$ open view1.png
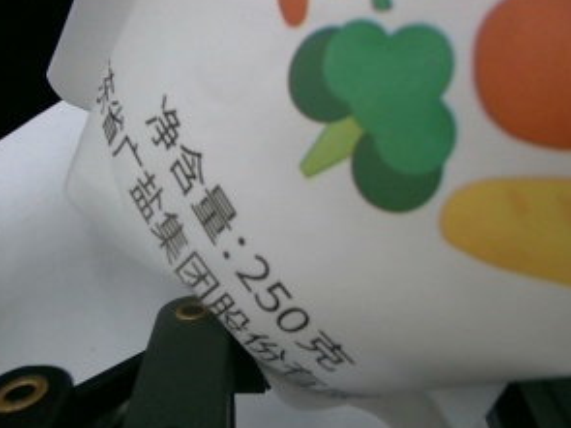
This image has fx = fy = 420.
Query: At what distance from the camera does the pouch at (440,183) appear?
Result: About 4.4 cm.
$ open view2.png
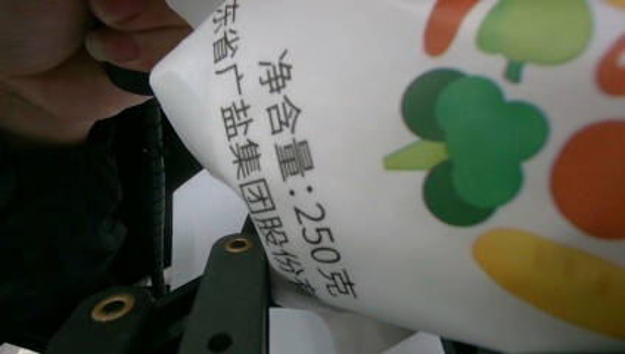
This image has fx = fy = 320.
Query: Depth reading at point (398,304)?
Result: About 6.3 cm.
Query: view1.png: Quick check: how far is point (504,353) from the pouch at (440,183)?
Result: About 2.3 cm.
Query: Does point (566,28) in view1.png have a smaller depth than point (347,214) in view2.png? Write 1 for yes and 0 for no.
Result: 1
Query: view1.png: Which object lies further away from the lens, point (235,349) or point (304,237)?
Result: Point (235,349).
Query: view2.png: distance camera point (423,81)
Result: About 4.9 cm.
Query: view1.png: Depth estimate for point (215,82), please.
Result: About 5.6 cm.
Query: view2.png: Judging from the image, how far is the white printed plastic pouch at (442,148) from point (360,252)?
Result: About 2.5 cm.
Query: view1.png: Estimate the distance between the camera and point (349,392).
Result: About 6.9 cm.
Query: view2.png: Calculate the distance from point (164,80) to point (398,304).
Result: About 7.3 cm.
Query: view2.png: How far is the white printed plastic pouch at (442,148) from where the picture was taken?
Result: About 5.0 cm.
